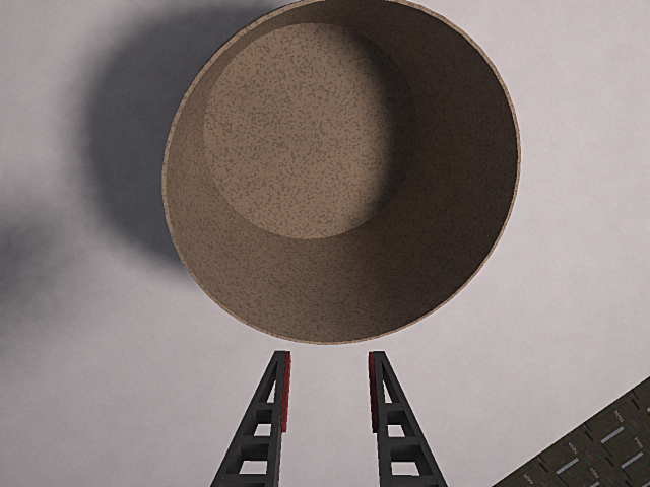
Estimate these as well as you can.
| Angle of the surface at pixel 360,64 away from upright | 90 deg |
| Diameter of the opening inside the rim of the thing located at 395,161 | 0.142m |
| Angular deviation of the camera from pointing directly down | 27 deg |
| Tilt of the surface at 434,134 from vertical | 12 deg |
